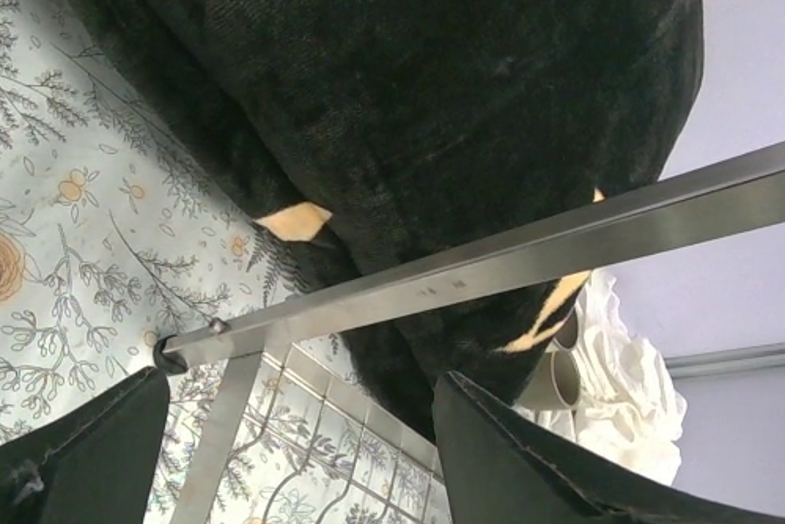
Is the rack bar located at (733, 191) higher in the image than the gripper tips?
Yes.
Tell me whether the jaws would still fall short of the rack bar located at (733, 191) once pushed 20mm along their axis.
Yes
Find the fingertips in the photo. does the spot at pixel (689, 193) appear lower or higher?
In the photo, the spot at pixel (689, 193) appears higher than the fingertips.
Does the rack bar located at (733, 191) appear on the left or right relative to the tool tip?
My answer: right.
